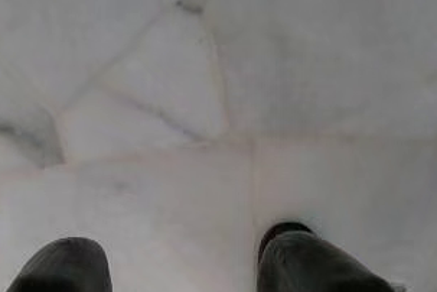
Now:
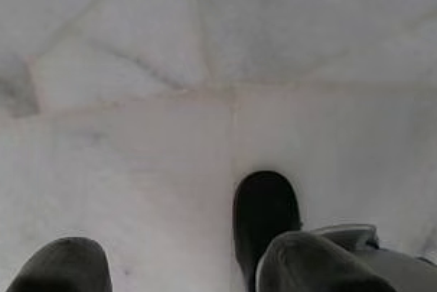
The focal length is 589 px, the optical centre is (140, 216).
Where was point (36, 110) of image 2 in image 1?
[62, 161]
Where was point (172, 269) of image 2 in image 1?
out of view
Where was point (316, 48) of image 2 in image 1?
[336, 101]
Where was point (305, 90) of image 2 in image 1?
[325, 142]
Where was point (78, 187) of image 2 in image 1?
[101, 236]
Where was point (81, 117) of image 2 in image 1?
[105, 168]
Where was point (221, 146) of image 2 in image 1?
[242, 197]
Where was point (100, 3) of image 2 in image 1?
[124, 58]
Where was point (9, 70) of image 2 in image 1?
[36, 122]
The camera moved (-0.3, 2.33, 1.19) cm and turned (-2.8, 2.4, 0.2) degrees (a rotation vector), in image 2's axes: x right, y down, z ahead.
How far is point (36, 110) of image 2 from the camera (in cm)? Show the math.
Same point in image 1: (62, 161)
Lens distortion: small
With the camera's turn undone = (62, 161) rotated by (2.8, -2.4, -0.2) degrees = (36, 132)
Parallax in y = 132 − 110 = 22 px
Pixels from centre = 132 − 216 = -84 px
Depth = (focal length × move down − pixels from centre × move ahead) ÷ parallax = (589 × 2.33 − (-84) × 1.19) ÷ 22 = (1372.37 − (-99.96)) ÷ 22 = 1472.33 ÷ 22 = 66.9 cm
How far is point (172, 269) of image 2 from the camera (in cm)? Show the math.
Same point in image 1: out of view, so can't triangulate
Depth ≈ 67.2 cm
